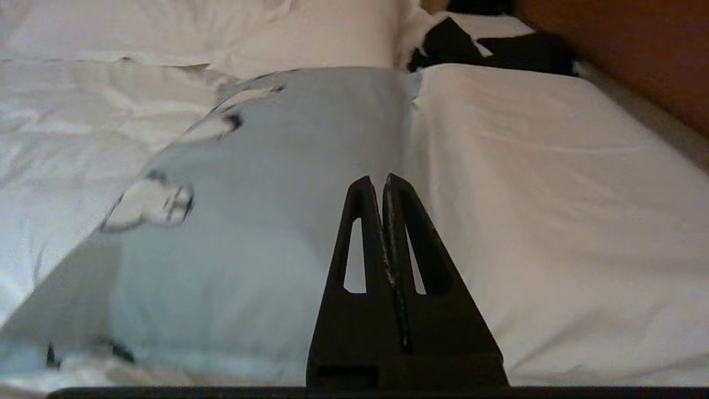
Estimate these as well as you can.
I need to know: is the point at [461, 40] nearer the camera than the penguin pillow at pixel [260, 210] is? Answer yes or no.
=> no
